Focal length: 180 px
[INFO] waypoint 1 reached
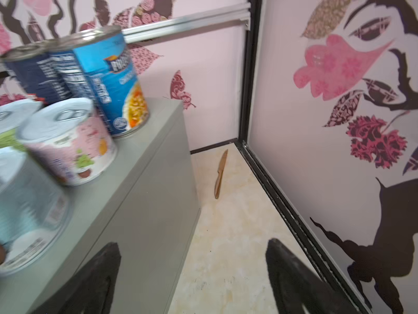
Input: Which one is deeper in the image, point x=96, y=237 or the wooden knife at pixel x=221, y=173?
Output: The wooden knife at pixel x=221, y=173
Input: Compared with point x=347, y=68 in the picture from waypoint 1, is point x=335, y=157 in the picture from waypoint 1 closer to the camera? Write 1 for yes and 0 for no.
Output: 0
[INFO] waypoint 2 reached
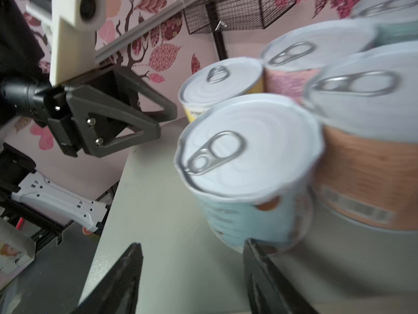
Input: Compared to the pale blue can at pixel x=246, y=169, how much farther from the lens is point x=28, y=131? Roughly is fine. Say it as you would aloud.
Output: Forty-five centimetres
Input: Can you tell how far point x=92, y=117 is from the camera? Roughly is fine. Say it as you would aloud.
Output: Fifteen centimetres
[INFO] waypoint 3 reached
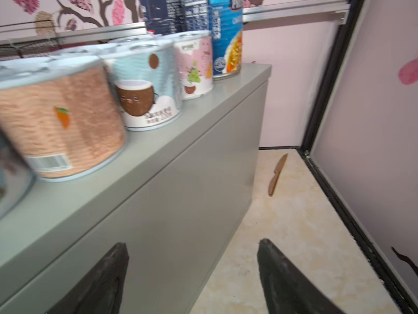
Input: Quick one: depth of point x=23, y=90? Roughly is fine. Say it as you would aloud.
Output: Eight centimetres
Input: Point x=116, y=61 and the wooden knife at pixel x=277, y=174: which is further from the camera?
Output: The wooden knife at pixel x=277, y=174
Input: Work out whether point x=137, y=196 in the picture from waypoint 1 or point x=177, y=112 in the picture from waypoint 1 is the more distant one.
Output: Point x=177, y=112 in the picture from waypoint 1
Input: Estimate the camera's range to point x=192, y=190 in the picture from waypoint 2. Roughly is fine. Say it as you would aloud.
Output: Eight centimetres
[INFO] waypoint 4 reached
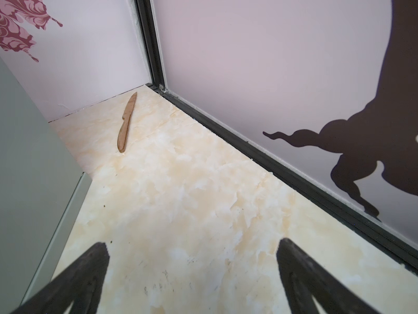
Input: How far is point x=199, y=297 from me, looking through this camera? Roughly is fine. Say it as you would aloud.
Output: Seventeen centimetres
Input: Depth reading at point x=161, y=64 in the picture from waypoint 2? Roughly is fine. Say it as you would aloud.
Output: Seventy-two centimetres
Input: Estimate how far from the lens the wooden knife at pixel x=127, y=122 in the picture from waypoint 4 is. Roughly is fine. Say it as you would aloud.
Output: Thirty-six centimetres
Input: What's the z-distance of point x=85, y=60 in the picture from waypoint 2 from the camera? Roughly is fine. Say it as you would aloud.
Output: Sixteen centimetres
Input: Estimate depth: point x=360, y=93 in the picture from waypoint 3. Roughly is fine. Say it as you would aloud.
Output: Fifty centimetres
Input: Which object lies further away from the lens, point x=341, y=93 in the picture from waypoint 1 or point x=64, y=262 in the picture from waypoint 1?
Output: Point x=341, y=93 in the picture from waypoint 1
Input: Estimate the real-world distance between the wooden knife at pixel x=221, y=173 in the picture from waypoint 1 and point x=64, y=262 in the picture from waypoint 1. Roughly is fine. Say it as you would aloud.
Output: Fifty-two centimetres
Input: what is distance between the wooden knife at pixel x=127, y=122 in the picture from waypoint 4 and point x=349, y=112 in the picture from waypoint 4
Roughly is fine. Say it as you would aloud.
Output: Thirty-seven centimetres
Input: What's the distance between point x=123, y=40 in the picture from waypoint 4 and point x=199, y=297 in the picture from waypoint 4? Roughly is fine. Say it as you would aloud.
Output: Fifty-five centimetres
